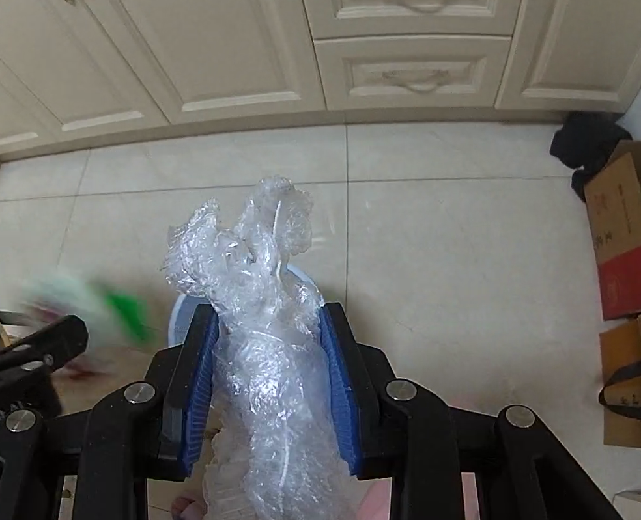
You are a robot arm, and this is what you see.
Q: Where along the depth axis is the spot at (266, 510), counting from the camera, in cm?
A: 9.8
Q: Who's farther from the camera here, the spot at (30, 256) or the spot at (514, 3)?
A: spot at (30, 256)
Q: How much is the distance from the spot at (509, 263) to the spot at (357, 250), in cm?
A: 34.2
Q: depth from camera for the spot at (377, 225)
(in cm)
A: 88.6
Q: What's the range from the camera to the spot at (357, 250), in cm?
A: 87.4
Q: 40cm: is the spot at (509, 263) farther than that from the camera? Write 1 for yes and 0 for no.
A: 1
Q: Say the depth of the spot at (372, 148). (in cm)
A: 94.6
